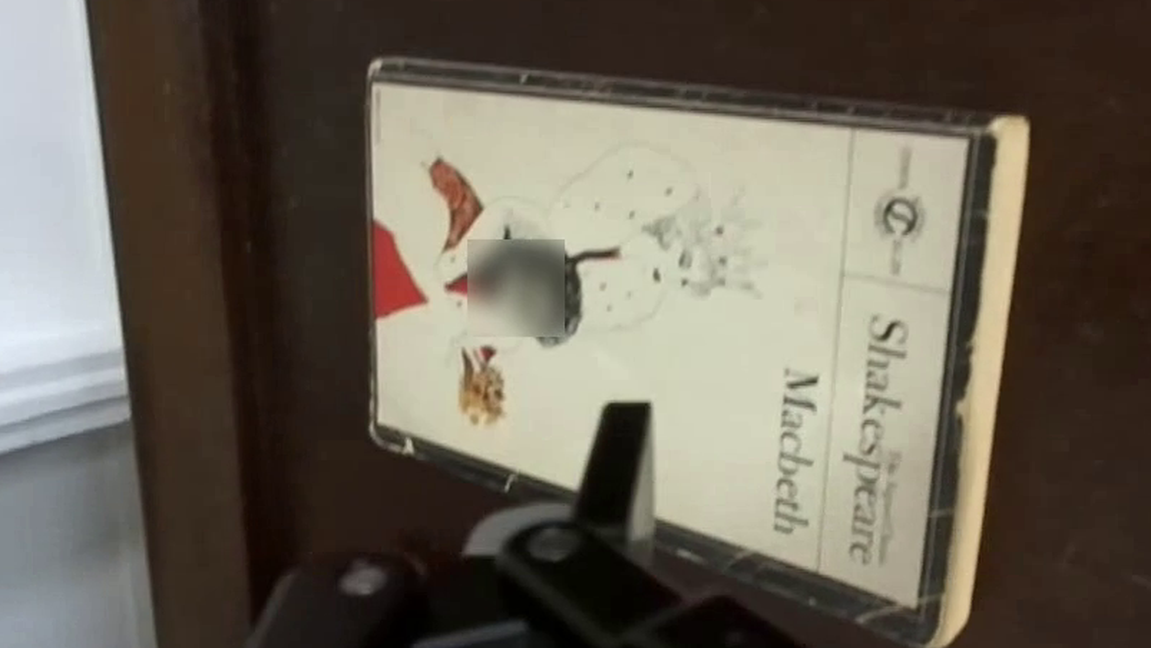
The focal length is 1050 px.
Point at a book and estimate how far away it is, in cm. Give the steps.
Position in the image: (721, 255)
Edge pixels: (657, 539), (701, 88)
Span in pixels = sqrt((701 - 657)**2 + (539 - 88)**2) = 453 px
True span ~ 11.0 cm
Distance = focal length * true span / span in pixels = 1050 * 11.0 / 453 = 25.5 cm
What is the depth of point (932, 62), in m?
0.212
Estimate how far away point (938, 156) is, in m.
0.205
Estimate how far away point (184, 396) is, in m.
0.350
